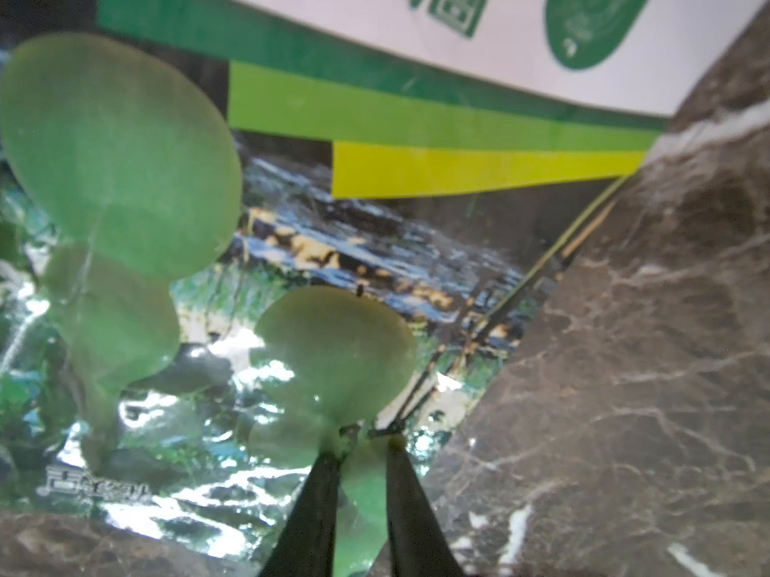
Exercise: find the lateral displacement from the fingertips to the glossy green gourd-print seed packet near <223, 317>. Use centimeters. Number only. Use signs: + is right.
-3.5
In the gripper frame, how far must I translate up or down so I'm aligned with the glossy green gourd-print seed packet near <223, 317> (centimeters)? Number only. Count up as positive.
4.6
